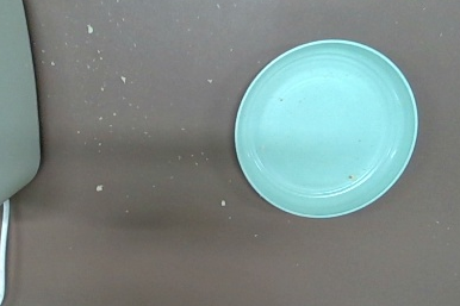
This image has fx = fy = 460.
Question: From this photo, how wide is the blue plate at (325, 131)? No need to be exact.
Answer: Maybe 20 cm.

Question: Estimate depth: the blue plate at (325, 131). No need to be exact.
Answer: It's about 52 cm away.

